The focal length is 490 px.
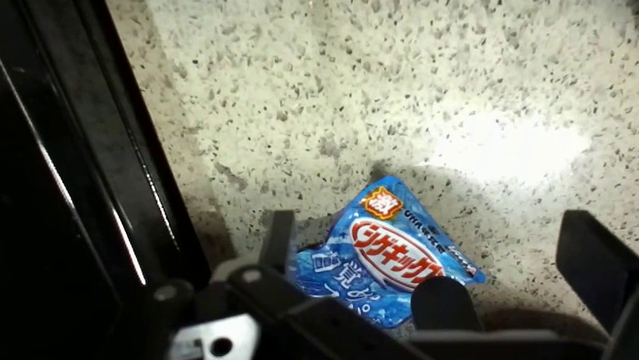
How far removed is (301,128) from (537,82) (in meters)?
0.13

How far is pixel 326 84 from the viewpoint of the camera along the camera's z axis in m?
0.25

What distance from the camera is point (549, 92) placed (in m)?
0.26

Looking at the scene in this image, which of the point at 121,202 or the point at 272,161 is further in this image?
the point at 272,161

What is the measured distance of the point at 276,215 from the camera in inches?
5.88

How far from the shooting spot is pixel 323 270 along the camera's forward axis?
274 millimetres

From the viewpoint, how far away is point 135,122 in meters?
0.26

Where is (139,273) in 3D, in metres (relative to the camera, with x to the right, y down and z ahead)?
(-0.083, 0.044, 0.230)

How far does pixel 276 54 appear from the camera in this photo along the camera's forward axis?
0.25 m

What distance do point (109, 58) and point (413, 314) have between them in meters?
0.20

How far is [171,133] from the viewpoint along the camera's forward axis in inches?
10.43

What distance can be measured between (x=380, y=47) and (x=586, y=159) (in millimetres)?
136

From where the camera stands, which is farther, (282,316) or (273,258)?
(273,258)

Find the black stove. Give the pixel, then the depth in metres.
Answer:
(44, 173), 0.211 metres

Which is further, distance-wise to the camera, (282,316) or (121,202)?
(121,202)

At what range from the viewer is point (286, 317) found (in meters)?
0.09

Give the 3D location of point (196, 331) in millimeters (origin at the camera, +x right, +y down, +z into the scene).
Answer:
(-28, 34, 111)

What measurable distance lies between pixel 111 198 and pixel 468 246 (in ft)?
0.66
